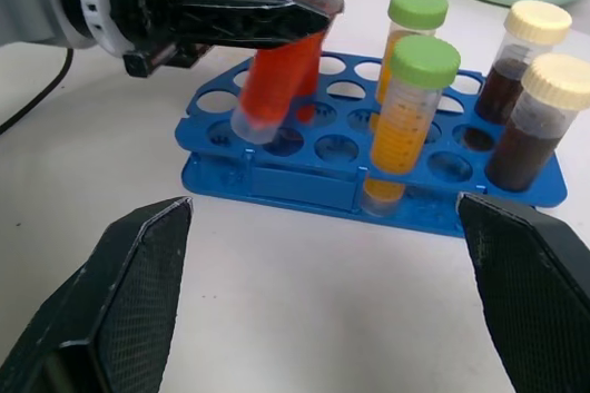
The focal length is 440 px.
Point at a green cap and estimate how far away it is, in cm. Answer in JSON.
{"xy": [424, 61], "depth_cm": 21.2}
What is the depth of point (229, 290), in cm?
24.5
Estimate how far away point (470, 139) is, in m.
0.292
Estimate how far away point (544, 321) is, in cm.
6.9
